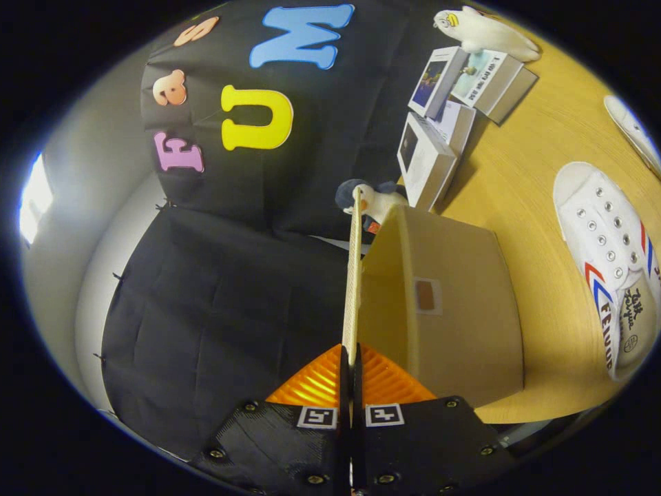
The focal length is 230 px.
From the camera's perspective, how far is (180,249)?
100.0 centimetres

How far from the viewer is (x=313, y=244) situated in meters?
1.173

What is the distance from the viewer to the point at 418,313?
17.7cm

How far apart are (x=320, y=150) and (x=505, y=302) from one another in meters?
0.827

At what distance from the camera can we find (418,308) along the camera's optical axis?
18.1 centimetres

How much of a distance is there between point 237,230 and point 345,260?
1.967 ft

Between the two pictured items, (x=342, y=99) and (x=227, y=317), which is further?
(x=227, y=317)

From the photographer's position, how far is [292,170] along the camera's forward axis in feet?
2.977

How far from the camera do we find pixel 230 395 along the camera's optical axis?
64.6 cm

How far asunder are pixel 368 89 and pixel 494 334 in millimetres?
794

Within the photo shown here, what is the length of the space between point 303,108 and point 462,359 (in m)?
0.868

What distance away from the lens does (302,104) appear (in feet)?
2.080

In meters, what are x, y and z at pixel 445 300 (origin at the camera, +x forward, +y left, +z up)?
(0.191, -0.109, -0.057)

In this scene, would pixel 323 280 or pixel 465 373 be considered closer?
pixel 465 373

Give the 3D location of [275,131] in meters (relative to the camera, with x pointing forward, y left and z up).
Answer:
(0.744, 0.222, 0.514)

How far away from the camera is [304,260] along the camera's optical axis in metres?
1.115

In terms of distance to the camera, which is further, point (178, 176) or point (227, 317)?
point (178, 176)

